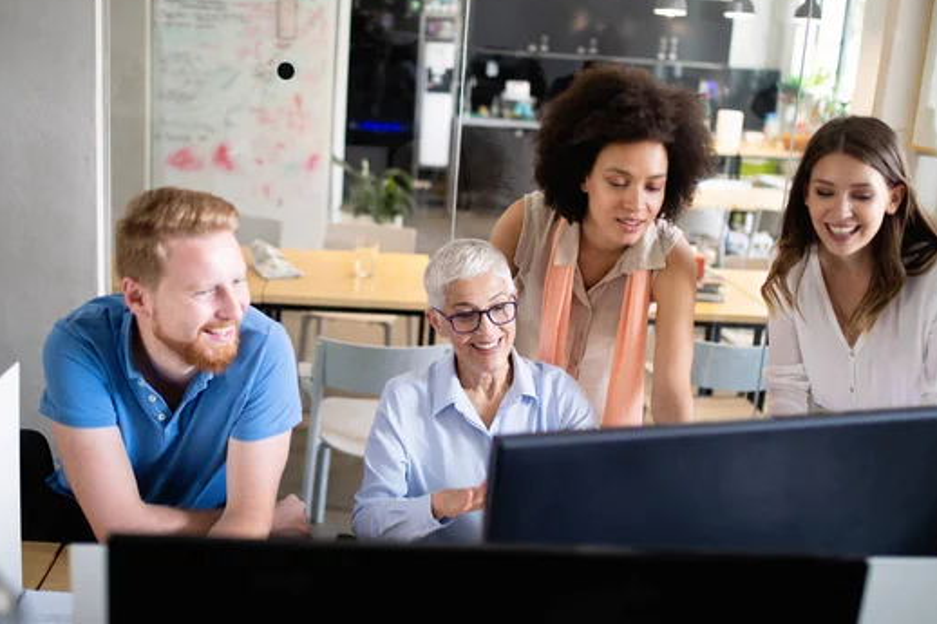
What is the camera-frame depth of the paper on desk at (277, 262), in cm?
366.6
